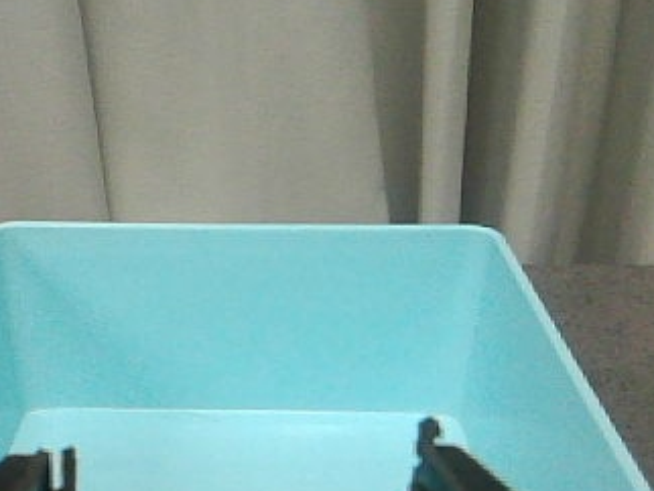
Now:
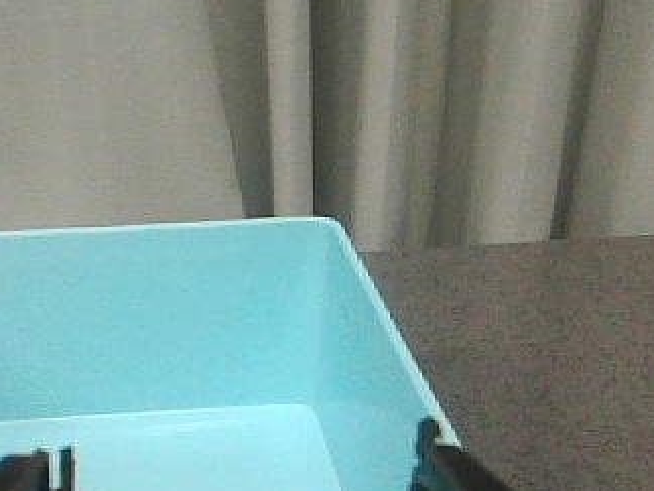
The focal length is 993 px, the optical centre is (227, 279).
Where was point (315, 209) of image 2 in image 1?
[464, 218]
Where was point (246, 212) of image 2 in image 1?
[392, 216]
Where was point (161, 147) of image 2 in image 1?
[311, 147]
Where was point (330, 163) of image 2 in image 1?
[480, 171]
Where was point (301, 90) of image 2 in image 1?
[457, 95]
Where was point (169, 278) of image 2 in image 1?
[322, 280]
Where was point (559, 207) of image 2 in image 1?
out of view
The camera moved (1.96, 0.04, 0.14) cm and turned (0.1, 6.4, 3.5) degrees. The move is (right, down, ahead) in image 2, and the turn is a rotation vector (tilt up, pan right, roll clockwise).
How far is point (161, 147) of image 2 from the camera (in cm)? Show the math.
Same point in image 1: (311, 147)
Lens distortion: small
With the camera's turn undone = (311, 147) rotated by (-0.1, -6.4, -3.5) degrees = (192, 148)
Parallax in x = 192 - 161 = 31 px
Pixels from centre = 192 - 227 = -35 px
Depth = (focal length · move right - pixels from centre · move ahead) / parallax = (993 · 1.96 - (-35) · 0.14) / 31 = (1946.28 - (-4.9)) / 31 = 1951.18 / 31 = 62.9 cm
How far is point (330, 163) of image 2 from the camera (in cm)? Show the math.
Same point in image 1: (480, 171)
Lens distortion: small
With the camera's turn undone = (480, 171) rotated by (-0.1, -6.4, -3.5) degrees = (358, 163)
Parallax in x = 358 - 330 = 28 px
Pixels from centre = 358 - 227 = 131 px
Depth = (focal length · move right - pixels from centre · move ahead) / parallax = (993 · 1.96 - 131 · 0.14) / 28 = (1946.28 - 18.34) / 28 = 1927.94 / 28 = 68.9 cm
